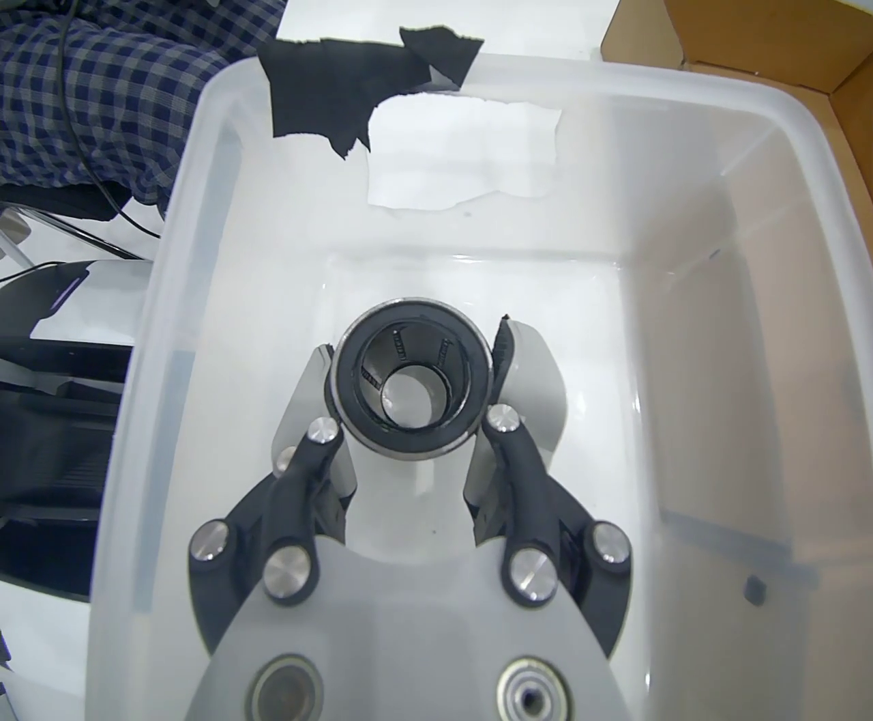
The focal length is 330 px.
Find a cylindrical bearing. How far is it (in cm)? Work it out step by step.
Position in the image: (348, 386)
Edge pixels: (331, 379), (492, 379)
Span in pixels = 492 - 331 = 161 px
True span ≈ 5.1 cm
Distance from the camera = focal length * true span / span in pixels = 330 * 5.1 / 161 = 10.5 cm
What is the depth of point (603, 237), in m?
0.17
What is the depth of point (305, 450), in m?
0.08
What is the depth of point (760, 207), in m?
0.10
